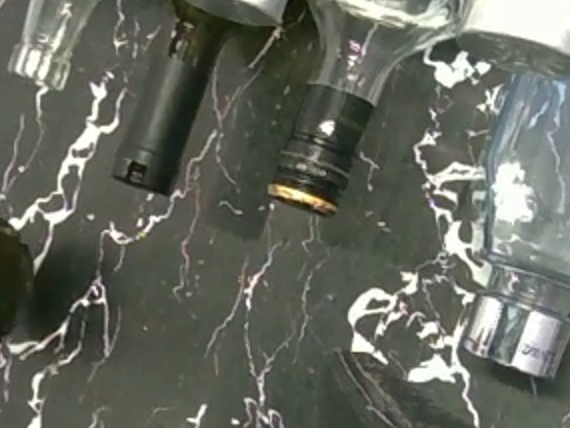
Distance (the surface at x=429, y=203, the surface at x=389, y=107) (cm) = 4.9
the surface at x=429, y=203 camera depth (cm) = 37.9
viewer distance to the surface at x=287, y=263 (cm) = 40.1
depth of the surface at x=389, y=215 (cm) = 38.5
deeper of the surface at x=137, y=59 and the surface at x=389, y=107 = surface at x=137, y=59
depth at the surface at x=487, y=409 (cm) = 35.1
